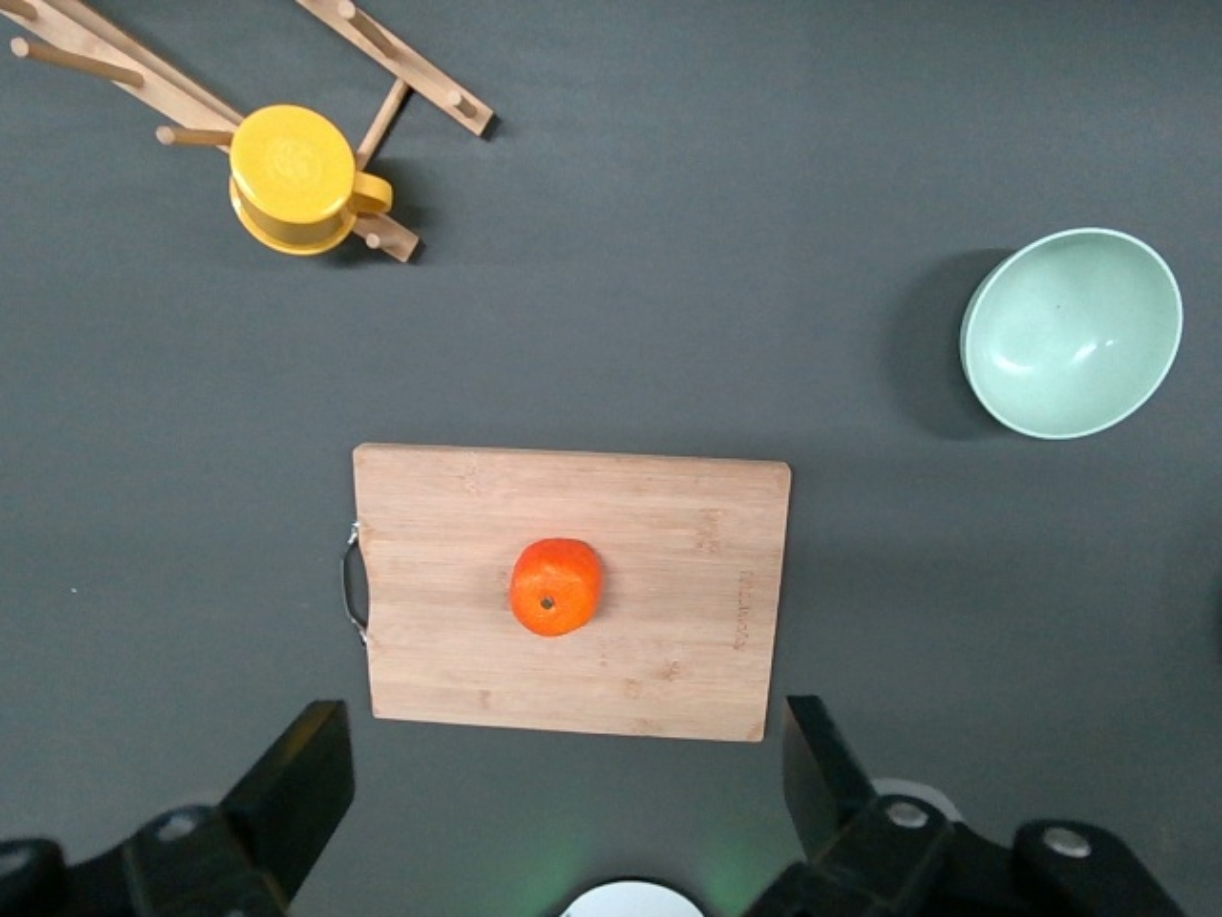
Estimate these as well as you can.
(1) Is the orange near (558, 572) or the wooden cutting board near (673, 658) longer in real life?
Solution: the wooden cutting board
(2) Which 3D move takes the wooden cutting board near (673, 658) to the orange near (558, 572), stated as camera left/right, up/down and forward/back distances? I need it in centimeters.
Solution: 8.6 cm left, 7.9 cm up, 7.0 cm back
